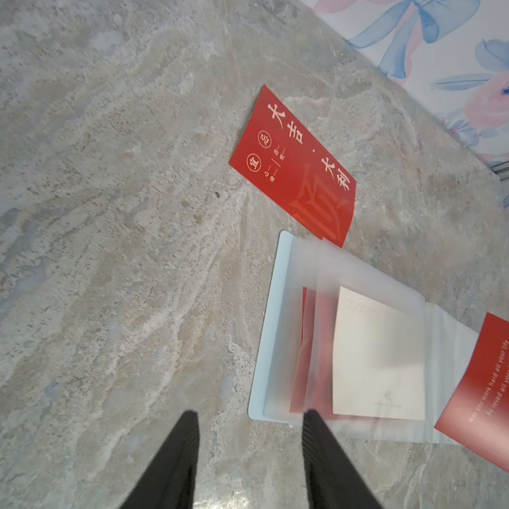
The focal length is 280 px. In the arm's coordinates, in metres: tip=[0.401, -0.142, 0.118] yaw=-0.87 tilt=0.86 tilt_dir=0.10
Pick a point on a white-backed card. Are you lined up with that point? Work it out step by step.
White-backed card: pixel (379, 357)
Going straight down, the gripper lands at: (161, 374)
Gap right in the image ≈ 0.187 m
Gap up in the image ≈ 0.002 m
Image right, in the arm's axes = (cos(yaw), sin(yaw)) = (cos(-0.87), sin(-0.87)) = (0.645, -0.764)
Image up, in the arm's axes = (-sin(yaw), cos(yaw)) = (0.764, 0.645)
Move = gap right × image right + gap up × image up = 0.187 × (0.645, -0.764) + 0.002 × (0.764, 0.645) = (0.122, -0.142) m
New position = tip + move = (0.401, -0.142) + (0.122, -0.142) = (0.523, -0.284) m
Length of the move = √(0.122² + (-0.142)²) = 0.187 m
Lined up (within 0.02 m)? 0.187 ≥ 0.02, so no
